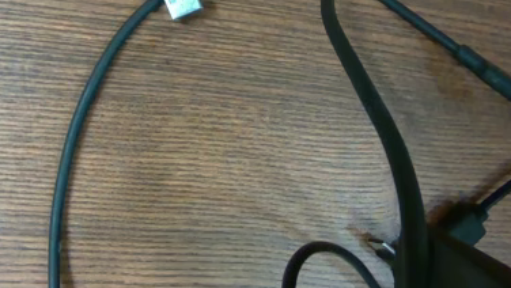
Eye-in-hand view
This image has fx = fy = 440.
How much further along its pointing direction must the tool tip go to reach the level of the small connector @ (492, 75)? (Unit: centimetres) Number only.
8.8
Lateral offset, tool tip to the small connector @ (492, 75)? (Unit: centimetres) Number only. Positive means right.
11.8
